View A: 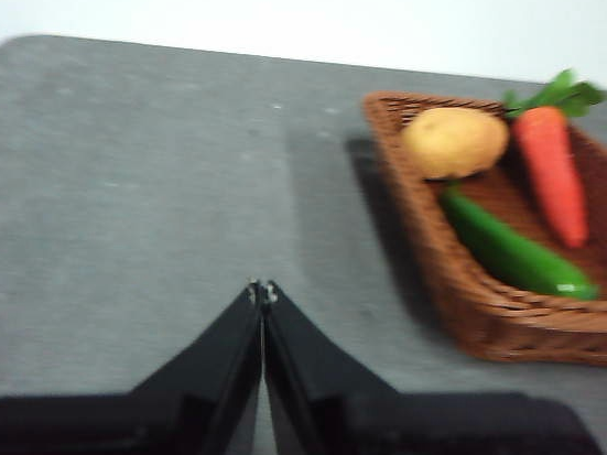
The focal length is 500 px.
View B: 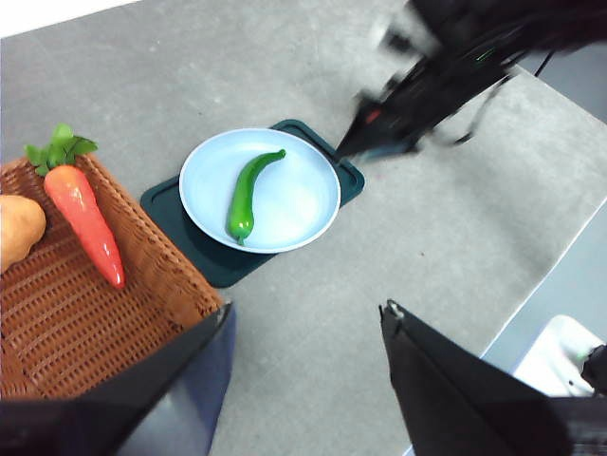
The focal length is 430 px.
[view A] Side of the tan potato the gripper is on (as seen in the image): left
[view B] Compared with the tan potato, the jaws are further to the right in the image.
